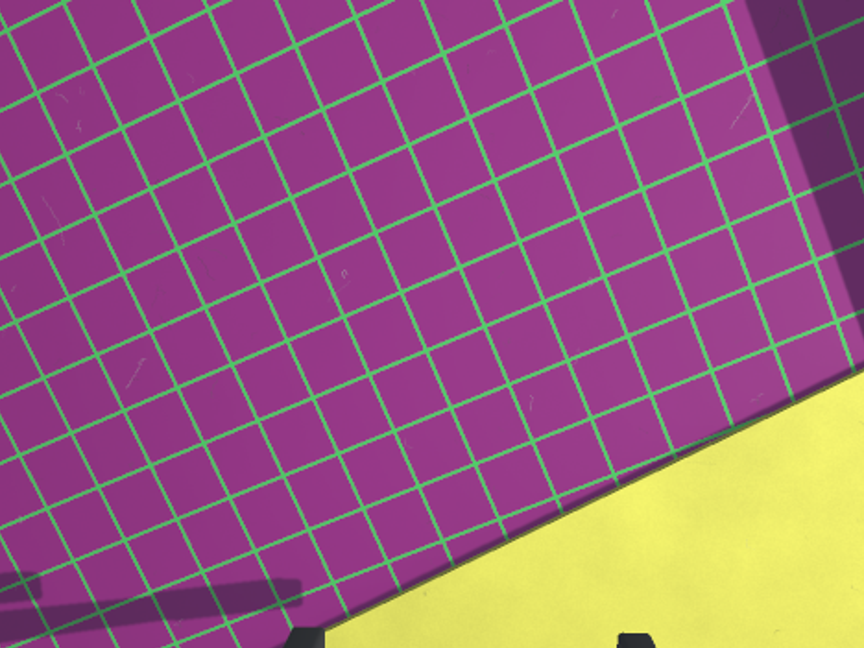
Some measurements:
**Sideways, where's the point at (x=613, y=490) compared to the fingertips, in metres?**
Right by 0.042 metres

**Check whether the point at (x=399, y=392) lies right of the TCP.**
No

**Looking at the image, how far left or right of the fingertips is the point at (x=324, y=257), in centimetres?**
Left by 4.3 centimetres

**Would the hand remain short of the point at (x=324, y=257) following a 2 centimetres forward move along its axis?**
Yes

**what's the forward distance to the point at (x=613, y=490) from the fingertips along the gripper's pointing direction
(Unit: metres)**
0.043 metres

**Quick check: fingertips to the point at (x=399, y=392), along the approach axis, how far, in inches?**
1.8 inches

